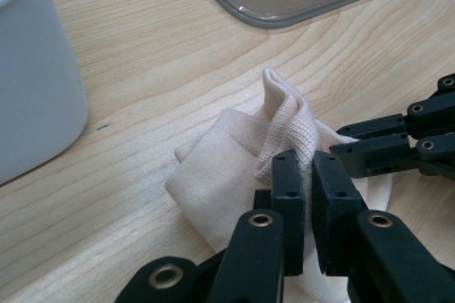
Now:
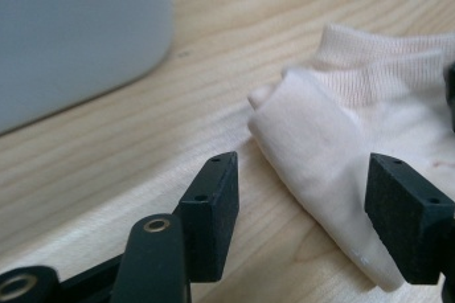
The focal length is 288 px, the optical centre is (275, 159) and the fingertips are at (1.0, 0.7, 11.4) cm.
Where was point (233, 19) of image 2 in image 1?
[154, 85]
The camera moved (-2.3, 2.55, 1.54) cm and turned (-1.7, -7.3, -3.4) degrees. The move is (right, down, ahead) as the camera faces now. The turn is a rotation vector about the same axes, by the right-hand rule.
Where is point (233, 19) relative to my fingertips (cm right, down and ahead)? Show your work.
In image 1: (154, 85)
Lens distortion: small
With the camera's turn undone = (154, 85) rotated by (1.7, 7.3, 3.4) degrees = (199, 73)
Parallax in y = 73 - 19 = 54 px
Pixels from centre = 73 - 159 = -86 px
Depth = (focal length × move down - pixels from centre × move ahead) / parallax = (288 × 2.55 - (-86) × 1.54) / 54 = (734.4 - (-132.44)) / 54 = 866.84 / 54 = 16.1 cm
Right of the camera = (x - centre x) × depth / focal length = (233 - 275) × 16.1 / 288 = -2.3 cm
Down from the camera = (y - centre y) × depth / focal length = (19 - 159) × 16.1 / 288 = -7.8 cm
Offset = (right, down, depth) - fingertips = (-2.3, -7.8, 16.1) - (1.0, 0.7, 11.4) = (-3.3, -8.5, 4.7) cm
Would the fingertips close on that exact spot? no
